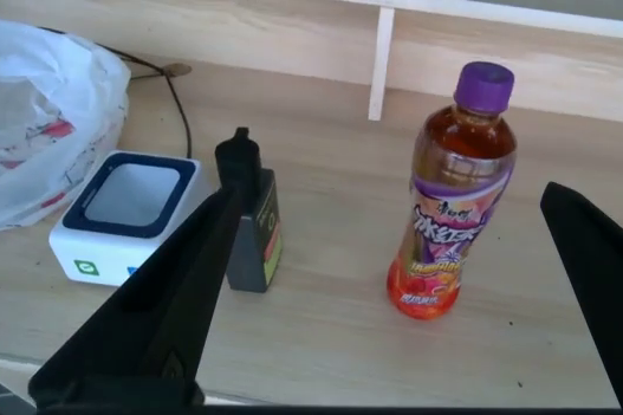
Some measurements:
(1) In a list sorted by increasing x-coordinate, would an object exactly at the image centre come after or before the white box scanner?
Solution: after
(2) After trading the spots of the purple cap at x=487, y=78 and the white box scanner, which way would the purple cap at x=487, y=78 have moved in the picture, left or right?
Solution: left
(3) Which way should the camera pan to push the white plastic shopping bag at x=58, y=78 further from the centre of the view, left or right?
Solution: right
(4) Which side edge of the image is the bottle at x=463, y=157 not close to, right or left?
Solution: left
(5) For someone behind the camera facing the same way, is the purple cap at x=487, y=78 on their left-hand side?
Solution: no
